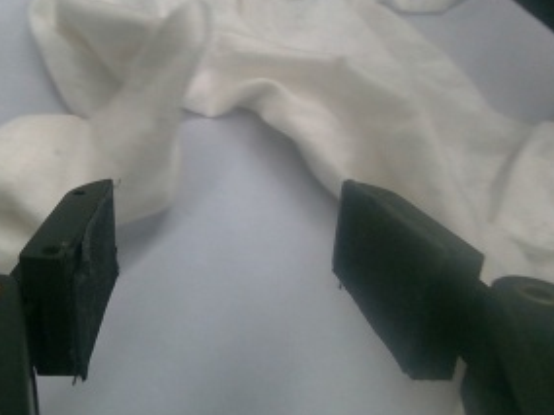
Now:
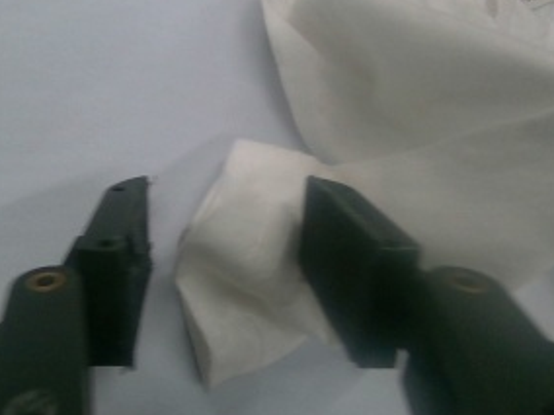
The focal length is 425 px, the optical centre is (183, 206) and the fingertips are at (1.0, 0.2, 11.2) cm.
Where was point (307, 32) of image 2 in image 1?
[63, 30]
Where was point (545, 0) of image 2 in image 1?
out of view
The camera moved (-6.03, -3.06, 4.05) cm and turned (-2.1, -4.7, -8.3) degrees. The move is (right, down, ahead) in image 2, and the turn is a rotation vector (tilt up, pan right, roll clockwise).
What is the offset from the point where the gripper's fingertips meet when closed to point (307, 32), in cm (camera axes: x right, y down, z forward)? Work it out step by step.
In image 1: (63, 30)
Lens distortion: small
Corrected for the turn = (63, 30) rotated by (2.1, 4.7, 8.3) degrees = (126, 2)
Disparity in x = 126 - 307 = -181 px
Pixels from centre = 126 - 183 = -57 px
Depth = (focal length · move right - pixels from centre · move ahead) / disparity = (425 · (-6.03) - (-57) · 4.05) / (-181) = (-2562.75 - (-230.85)) / (-181) = -2331.9 / (-181) = 12.9 cm
Right of the camera = (x - centre x) · depth / focal length = (307 - 183) · 12.9 / 425 = 3.8 cm
Down from the camera = (y - centre y) · depth / focal length = (32 - 206) · 12.9 / 425 = -5.3 cm
From the fingertips = (right, down, depth) - fingertips = (3.8, -5.3, 12.9) - (1.0, 0.2, 11.2) = (2.8, -5.5, 1.7) cm
Between the fingers? no
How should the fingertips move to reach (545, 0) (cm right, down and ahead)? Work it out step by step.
In image 1: out of view, so can't triangulate
Depth ≈ 21.7 cm
Right of the camera = (x - centre x) · depth / focal length = (545 - 183) · 21.7 / 425 = 18.5 cm
Down from the camera = (y - centre y) · depth / focal length = (0 - 206) · 21.7 / 425 = -10.5 cm
From the fingertips = (right, down, depth) - fingertips = (18.5, -10.5, 21.7) - (1.0, 0.2, 11.2) = (17.5, -10.7, 10.5) cm
Between the fingers? no
